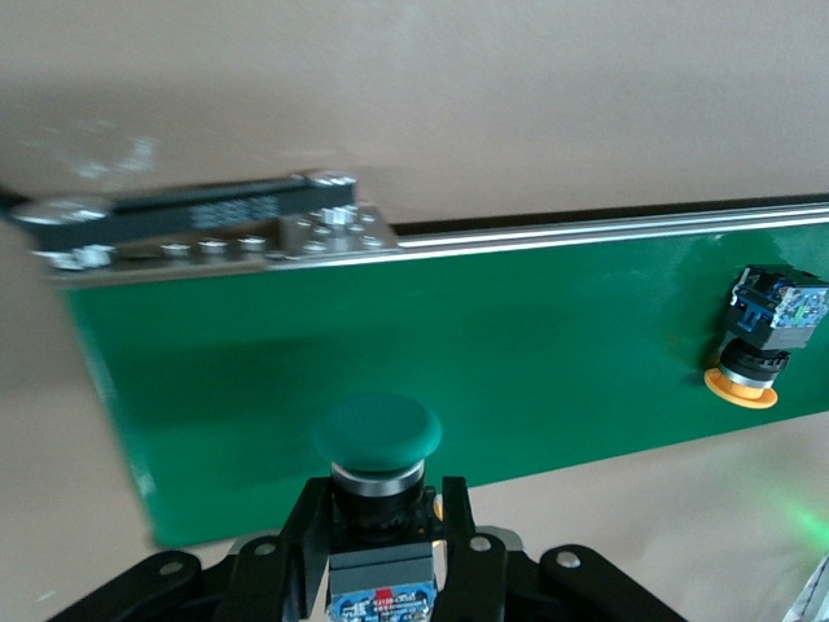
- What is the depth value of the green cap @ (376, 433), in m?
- 0.145 m.
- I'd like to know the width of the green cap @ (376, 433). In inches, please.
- 1.5 in.
